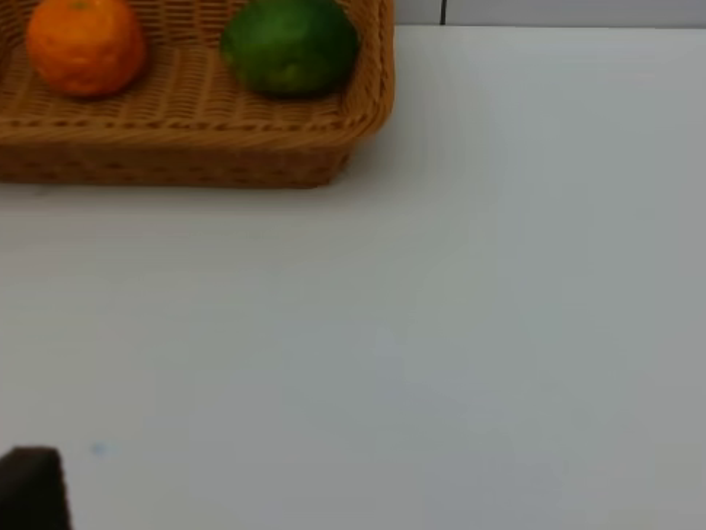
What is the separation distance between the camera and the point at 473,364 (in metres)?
0.457

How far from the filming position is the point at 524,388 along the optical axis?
1.468 ft

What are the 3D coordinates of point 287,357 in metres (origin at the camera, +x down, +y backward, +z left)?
(0.048, -0.461, 0.034)

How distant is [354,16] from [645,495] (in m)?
0.368

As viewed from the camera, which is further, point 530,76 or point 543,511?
point 530,76

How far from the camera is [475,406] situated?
44.0cm

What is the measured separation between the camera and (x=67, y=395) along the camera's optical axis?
44.7 cm

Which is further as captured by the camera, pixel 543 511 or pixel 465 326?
pixel 465 326

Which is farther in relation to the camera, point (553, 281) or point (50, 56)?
point (50, 56)

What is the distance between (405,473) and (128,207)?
0.780ft

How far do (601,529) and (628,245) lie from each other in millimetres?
181

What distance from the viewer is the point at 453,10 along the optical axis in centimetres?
65.3

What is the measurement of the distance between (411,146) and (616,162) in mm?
131

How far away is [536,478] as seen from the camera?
41.4 cm

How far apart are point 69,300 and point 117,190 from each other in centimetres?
8.7

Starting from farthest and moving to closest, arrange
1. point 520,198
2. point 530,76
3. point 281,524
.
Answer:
point 530,76
point 520,198
point 281,524

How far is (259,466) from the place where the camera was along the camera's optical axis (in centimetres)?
41.9

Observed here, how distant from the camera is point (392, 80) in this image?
0.506 metres

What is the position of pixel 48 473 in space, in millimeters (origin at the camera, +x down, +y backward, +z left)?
(25, -107, 36)

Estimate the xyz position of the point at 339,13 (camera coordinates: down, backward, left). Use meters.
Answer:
(-0.163, -0.574, 0.008)

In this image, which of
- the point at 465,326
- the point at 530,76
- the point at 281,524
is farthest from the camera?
the point at 530,76

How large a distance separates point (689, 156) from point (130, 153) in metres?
0.346

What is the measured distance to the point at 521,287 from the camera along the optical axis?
492 mm
